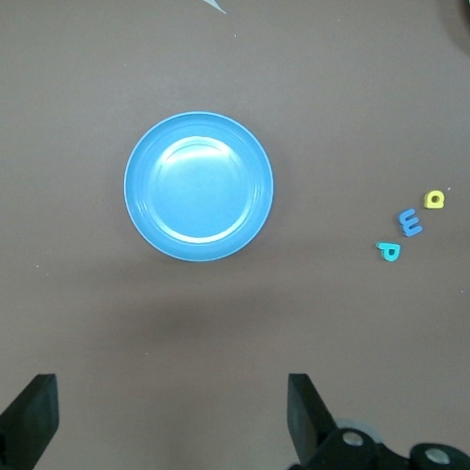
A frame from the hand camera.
The blue plate at 199,181 lies ahead of the gripper tips, along the gripper axis, by 37.9 cm.
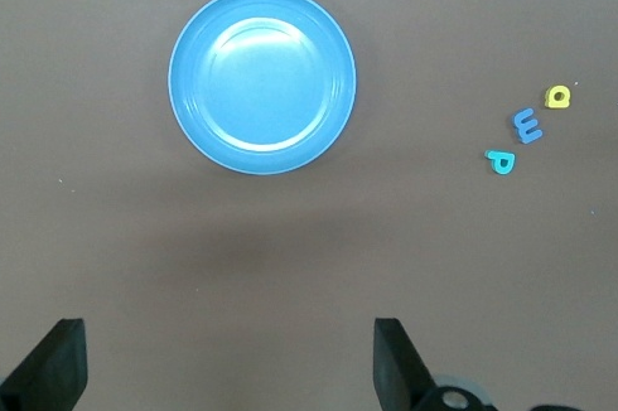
The blue plate at 262,76 lies ahead of the gripper tips, along the gripper axis, by 37.8 cm.
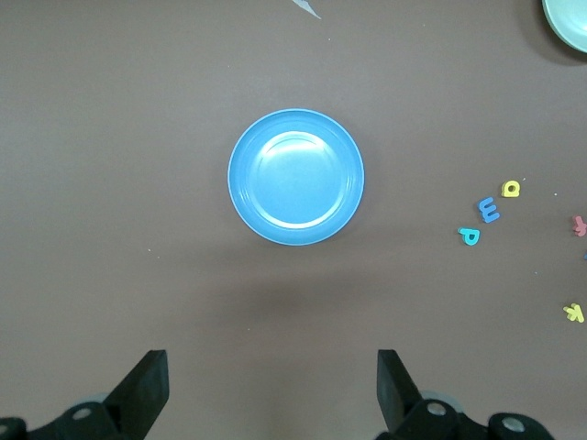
The blue plate at 296,174 lies ahead of the gripper tips, along the gripper axis, by 37.9 cm.
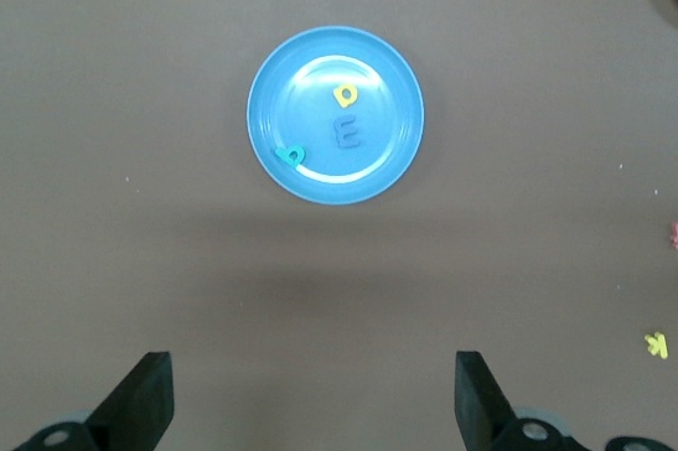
The blue plate at 335,117 lies ahead of the gripper tips, along the gripper axis, by 40.0 cm.
